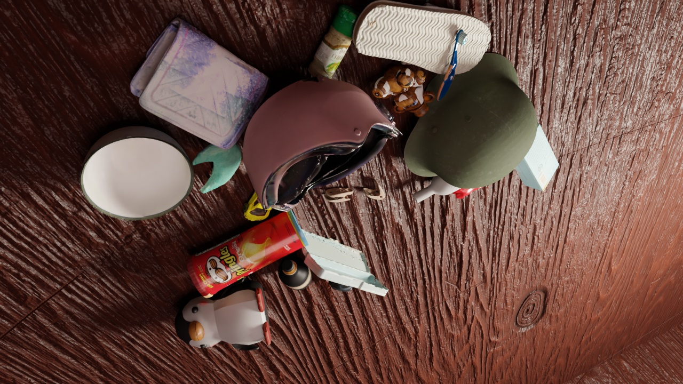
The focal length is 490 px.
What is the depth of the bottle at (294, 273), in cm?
97.0
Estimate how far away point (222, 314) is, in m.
0.94
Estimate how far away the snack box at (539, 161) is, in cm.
105.5
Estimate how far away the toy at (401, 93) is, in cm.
82.3
